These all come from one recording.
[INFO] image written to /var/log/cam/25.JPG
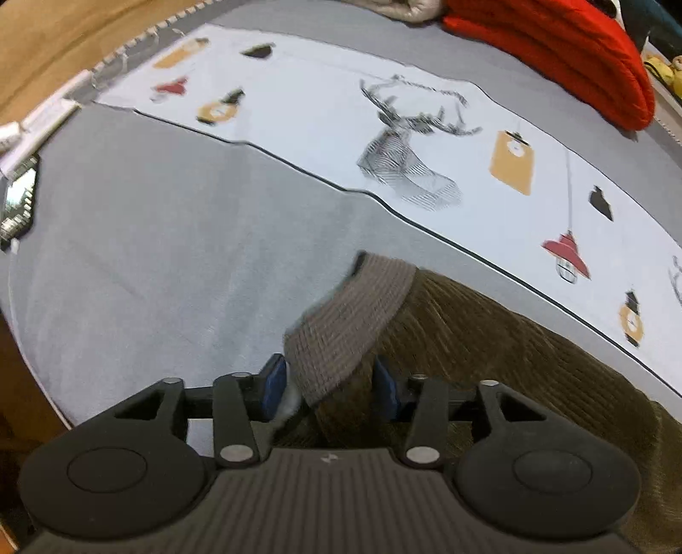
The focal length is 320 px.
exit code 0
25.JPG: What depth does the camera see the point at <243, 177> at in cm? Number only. 30.3
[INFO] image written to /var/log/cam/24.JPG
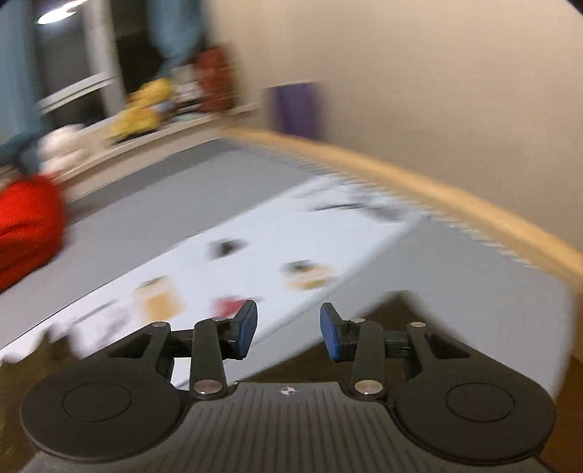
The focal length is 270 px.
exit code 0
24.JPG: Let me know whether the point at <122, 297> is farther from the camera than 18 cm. yes
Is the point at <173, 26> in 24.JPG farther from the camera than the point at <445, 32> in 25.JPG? yes
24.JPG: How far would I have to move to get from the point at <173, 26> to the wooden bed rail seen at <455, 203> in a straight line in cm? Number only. 184.0
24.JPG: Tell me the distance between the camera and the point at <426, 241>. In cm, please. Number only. 45.0
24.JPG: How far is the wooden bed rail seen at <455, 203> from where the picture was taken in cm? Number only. 48.5
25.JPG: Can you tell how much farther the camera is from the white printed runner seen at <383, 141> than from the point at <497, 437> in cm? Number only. 27.4
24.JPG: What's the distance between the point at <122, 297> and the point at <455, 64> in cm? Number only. 111.6
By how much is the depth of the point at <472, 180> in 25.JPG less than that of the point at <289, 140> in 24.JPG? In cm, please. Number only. 57.2
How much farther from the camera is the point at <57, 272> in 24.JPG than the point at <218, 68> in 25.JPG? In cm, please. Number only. 11.7
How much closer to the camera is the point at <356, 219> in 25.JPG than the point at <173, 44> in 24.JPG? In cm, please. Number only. 95.8
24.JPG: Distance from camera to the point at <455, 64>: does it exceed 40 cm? yes
